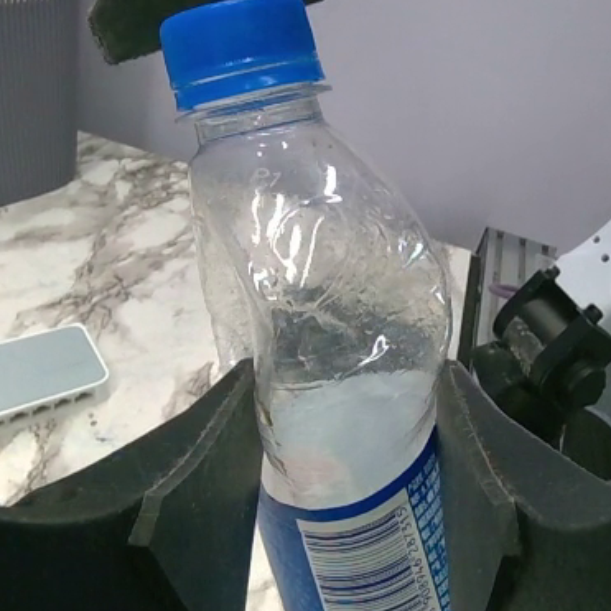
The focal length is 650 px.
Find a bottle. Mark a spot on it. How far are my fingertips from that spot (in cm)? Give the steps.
Where the fingertips would meet: pixel (351, 376), depth: about 14.9 cm
Bottle: pixel (335, 386), depth: about 12.6 cm
Ahead = object depth - fingertip depth = 12.6 - 14.9 = -2.3 cm
Right of the fingertips: about -0.2 cm
Down from the fingertips: about -0.1 cm
Distance = sqrt(ahead^2 + right^2 + down^2) = sqrt((-2.3)^2 + (-0.2)^2 + (-0.1)^2) = 2.3 cm
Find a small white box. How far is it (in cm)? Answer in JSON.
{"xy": [22, 377], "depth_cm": 46.2}
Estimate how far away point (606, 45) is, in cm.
65.8
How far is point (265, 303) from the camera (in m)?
0.12
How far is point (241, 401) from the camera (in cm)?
11.9
